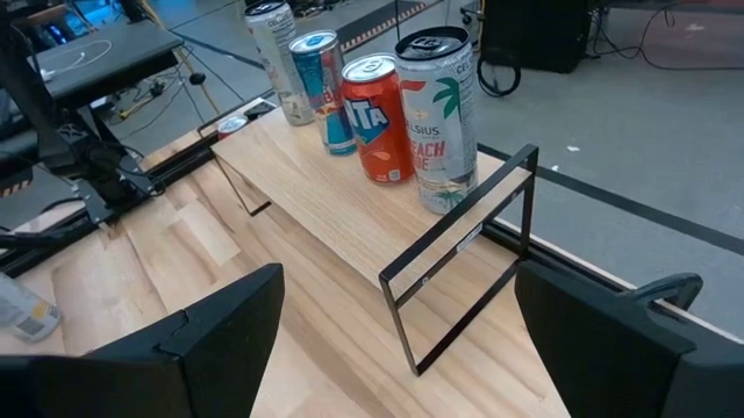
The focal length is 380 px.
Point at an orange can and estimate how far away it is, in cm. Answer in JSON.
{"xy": [370, 92], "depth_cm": 33.1}
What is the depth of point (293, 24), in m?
0.462
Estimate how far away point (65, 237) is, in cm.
70.8
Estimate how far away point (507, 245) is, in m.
0.493
